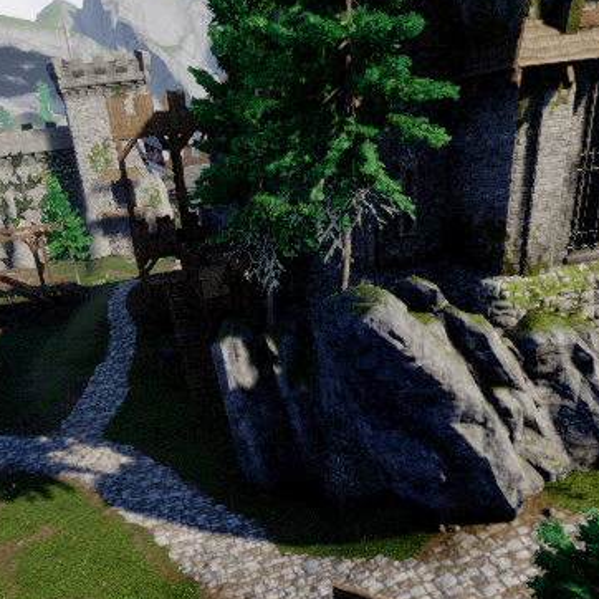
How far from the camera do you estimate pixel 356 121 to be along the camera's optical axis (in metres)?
13.4

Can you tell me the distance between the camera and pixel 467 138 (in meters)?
18.2

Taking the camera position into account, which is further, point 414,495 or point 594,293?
point 594,293

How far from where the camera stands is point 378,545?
15.6 m

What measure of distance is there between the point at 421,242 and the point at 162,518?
45.7ft

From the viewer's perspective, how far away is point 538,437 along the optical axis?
52.4 ft

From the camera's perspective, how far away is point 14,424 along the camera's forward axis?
26749mm

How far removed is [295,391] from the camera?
65.8ft

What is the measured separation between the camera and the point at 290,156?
40.8ft

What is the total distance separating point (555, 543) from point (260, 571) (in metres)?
9.63

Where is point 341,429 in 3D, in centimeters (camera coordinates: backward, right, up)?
(-1910, 147, -479)

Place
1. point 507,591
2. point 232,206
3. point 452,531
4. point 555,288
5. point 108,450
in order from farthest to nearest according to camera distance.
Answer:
point 232,206
point 108,450
point 555,288
point 452,531
point 507,591

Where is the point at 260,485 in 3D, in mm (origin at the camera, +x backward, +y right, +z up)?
(-20486, -1585, -7551)

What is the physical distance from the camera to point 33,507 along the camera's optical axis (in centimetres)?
1982

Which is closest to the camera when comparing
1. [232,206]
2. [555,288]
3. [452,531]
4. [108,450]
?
[452,531]

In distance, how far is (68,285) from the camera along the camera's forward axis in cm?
4801

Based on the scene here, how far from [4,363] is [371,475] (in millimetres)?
29759

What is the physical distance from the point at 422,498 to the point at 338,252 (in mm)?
9862

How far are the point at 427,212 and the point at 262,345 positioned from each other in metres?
7.69

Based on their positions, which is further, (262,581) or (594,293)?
(594,293)

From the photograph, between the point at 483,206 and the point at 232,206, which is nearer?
the point at 483,206

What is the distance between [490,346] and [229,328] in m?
9.79

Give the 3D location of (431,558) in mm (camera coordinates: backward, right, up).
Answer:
(-14430, 3613, -7231)
